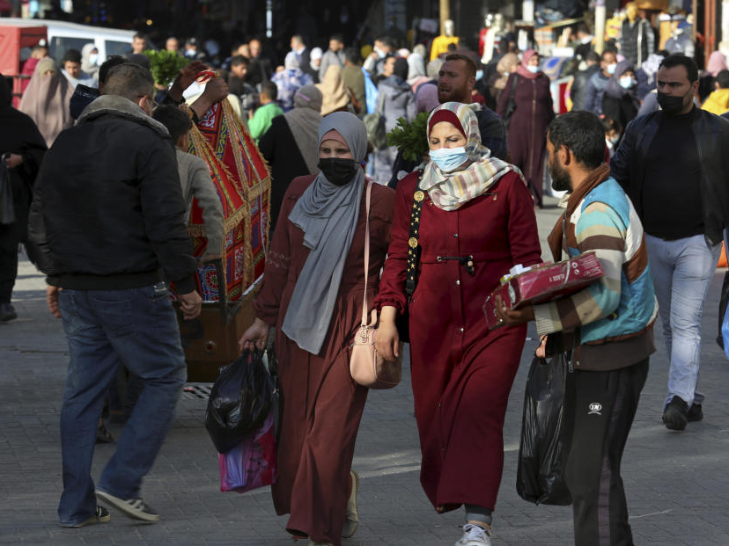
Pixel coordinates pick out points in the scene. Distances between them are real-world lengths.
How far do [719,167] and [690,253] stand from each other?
479mm

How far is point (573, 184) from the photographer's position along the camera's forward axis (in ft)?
29.1

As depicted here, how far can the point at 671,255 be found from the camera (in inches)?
529

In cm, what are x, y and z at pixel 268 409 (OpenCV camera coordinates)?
(-39, 55, 1026)

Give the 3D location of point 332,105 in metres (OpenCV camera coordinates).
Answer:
(-0.27, -1.42, 21.58)

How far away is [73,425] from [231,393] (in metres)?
0.67

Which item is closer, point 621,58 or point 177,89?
point 177,89

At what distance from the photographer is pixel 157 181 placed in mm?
10026

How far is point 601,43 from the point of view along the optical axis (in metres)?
52.8

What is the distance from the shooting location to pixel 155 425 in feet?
34.1

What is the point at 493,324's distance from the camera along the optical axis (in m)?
8.76

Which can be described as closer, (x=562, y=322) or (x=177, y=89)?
(x=562, y=322)

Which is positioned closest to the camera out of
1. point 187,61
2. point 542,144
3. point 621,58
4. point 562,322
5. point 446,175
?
point 562,322

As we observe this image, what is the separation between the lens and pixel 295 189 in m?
10.6

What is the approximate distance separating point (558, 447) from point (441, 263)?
113 cm

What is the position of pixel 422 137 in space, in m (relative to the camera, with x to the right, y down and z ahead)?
(0.29, -0.69, 12.83)

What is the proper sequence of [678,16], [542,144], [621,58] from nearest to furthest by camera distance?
[542,144] → [621,58] → [678,16]

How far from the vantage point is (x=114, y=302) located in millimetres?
10171

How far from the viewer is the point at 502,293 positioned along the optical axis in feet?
27.6

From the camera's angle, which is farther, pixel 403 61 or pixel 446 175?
pixel 403 61

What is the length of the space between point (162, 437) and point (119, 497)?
0.32 metres

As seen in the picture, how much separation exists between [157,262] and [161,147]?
1.61 ft

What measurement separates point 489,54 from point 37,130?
109 ft
